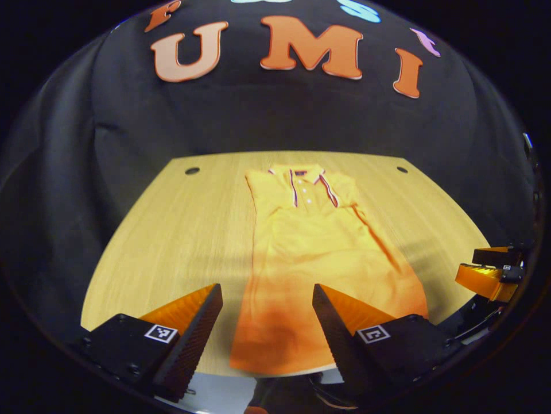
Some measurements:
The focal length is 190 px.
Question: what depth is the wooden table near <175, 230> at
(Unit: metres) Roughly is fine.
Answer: 0.34 metres.

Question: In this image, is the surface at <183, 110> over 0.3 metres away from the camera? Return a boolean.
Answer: True

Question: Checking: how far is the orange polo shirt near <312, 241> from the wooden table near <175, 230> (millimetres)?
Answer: 276 millimetres.

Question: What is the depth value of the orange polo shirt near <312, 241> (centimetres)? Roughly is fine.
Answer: 32 centimetres.

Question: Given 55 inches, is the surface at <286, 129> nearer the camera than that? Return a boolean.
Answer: True

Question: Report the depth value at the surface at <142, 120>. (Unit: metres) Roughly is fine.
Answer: 0.50 metres.

